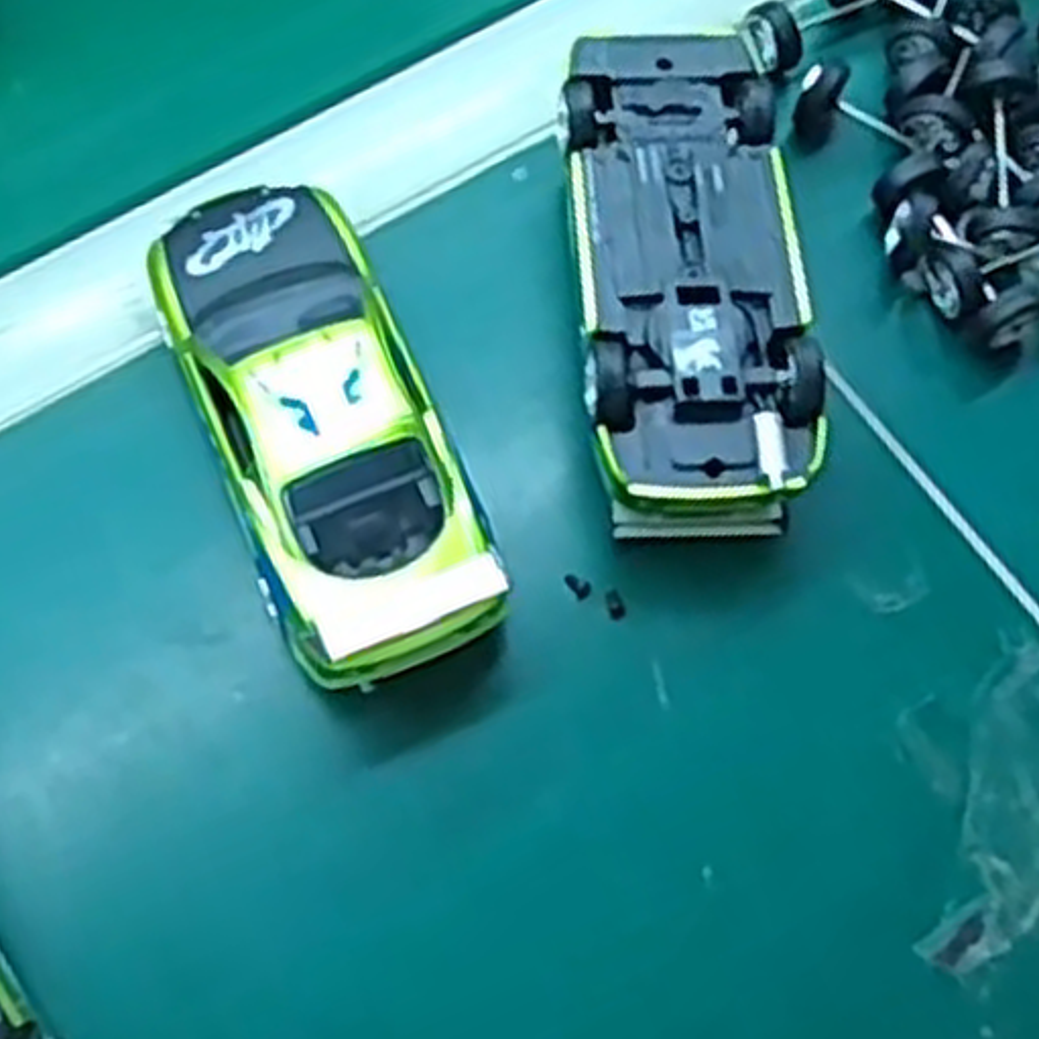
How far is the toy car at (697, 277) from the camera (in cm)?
38.2
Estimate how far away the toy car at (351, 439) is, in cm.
36.4
